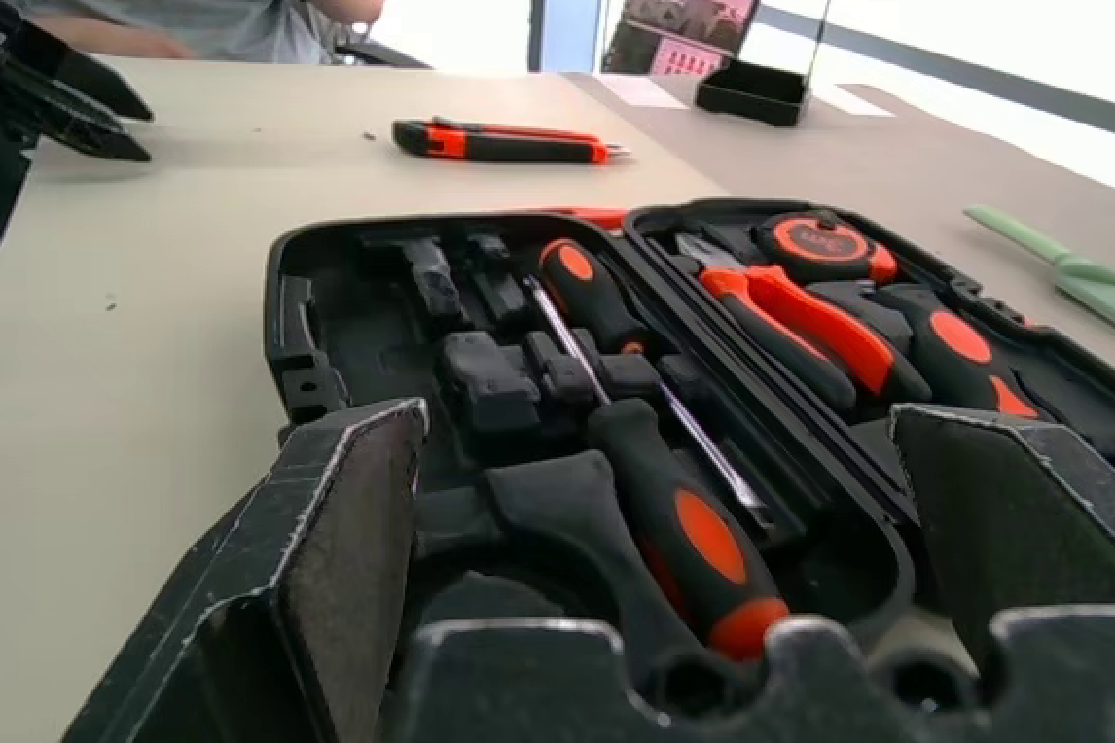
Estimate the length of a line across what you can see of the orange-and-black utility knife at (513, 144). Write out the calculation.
Physical span ≈ 15.8 cm
Opposite edges: (393, 133), (625, 155)
Span in pixels = √((625 - 393)² + (155 - 133)²) = 233 px
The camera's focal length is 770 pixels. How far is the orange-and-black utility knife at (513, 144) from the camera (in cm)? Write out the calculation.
Depth = focal length × physical span / span in pixels = 770 × 15.8 / 233 = 52.2 cm
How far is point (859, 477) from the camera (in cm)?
22.1
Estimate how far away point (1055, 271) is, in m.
0.442
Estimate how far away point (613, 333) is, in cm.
27.8
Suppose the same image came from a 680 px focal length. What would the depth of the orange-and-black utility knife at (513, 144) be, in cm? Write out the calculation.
Depth = focal length × physical span / span in pixels = 680 × 15.8 / 233 = 46.1 cm
